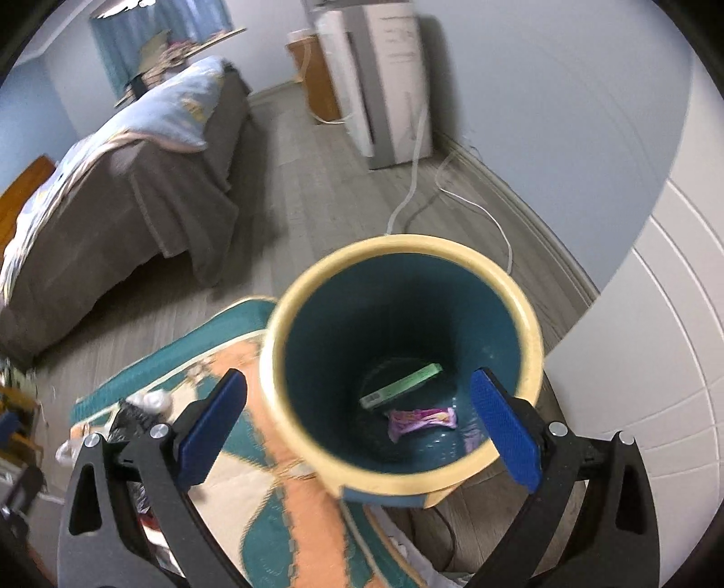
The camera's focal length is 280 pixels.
In camera coordinates, point [391, 343] has a depth of forty-three centimetres.
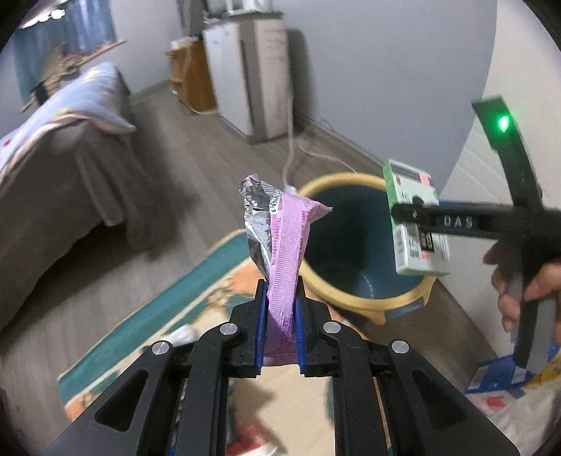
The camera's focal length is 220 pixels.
In camera coordinates, point [262, 157] has a depth of ninety centimetres.
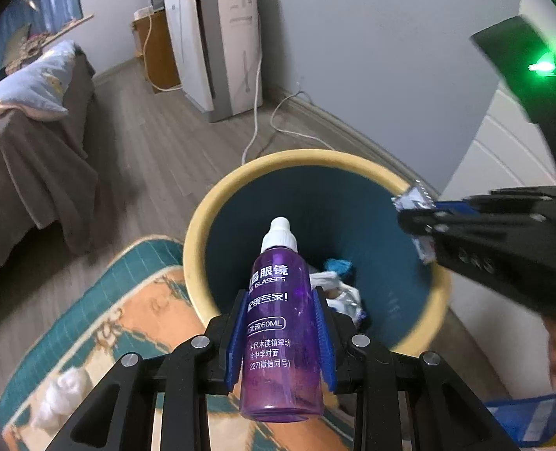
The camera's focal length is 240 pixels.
In camera coordinates, point [317, 102] has a depth of seventy-one centimetres.
